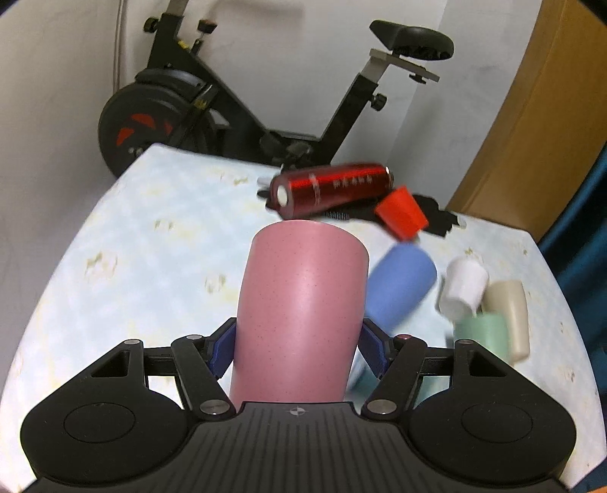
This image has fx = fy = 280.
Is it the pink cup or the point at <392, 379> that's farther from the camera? pink cup
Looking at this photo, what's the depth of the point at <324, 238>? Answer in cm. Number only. 12.2
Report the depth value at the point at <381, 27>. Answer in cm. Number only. 46.5
